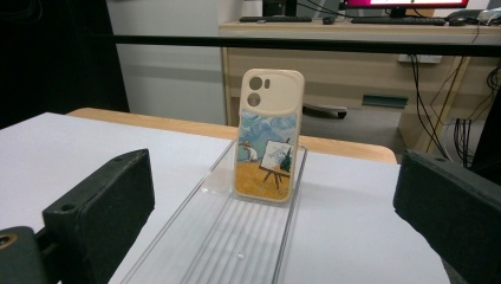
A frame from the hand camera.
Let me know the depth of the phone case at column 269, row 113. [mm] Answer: Its depth is about 326 millimetres.
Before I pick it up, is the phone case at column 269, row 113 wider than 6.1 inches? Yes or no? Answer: no
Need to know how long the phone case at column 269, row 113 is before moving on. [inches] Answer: Around 6.4 inches, longest side.
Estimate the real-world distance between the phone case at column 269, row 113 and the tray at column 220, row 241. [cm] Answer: Around 16.4 centimetres, point to point.
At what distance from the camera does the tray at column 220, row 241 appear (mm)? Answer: Around 284 millimetres.
